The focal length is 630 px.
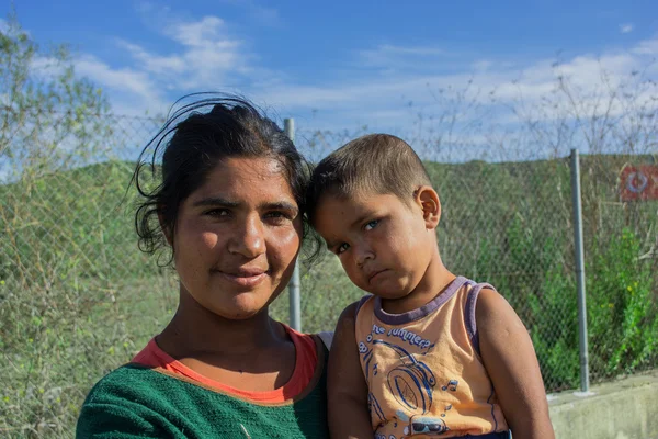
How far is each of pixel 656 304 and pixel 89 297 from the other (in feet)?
19.1

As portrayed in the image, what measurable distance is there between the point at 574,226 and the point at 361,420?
4.73 m

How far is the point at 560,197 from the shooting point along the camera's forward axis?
6.60 m

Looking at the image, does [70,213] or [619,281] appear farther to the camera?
[619,281]

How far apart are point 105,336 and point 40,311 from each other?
1.43 feet

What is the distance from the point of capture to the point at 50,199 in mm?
3949

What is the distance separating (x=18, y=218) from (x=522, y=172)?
4.62 m

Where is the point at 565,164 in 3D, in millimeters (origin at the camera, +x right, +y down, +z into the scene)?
(2475, -580, 6574)

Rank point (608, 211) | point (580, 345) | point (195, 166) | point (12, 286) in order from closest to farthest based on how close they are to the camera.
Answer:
1. point (195, 166)
2. point (12, 286)
3. point (580, 345)
4. point (608, 211)

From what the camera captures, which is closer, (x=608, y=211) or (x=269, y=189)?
(x=269, y=189)

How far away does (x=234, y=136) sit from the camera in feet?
5.35

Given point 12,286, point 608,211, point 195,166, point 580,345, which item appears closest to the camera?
point 195,166

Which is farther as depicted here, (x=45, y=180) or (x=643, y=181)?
(x=643, y=181)

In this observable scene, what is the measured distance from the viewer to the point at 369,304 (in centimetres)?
198

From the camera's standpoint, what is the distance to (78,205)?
407 centimetres

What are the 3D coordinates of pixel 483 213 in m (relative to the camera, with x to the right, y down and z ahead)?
(1.46, -0.06, 5.96)

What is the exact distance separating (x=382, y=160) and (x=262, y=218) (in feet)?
1.54

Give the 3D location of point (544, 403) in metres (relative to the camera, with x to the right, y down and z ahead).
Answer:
(0.57, 0.48, 1.66)

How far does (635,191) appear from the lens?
7.14 meters

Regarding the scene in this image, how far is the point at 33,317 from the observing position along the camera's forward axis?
374cm

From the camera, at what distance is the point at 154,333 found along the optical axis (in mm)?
4262

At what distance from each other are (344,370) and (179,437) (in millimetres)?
581

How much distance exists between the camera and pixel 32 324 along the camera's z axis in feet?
12.4
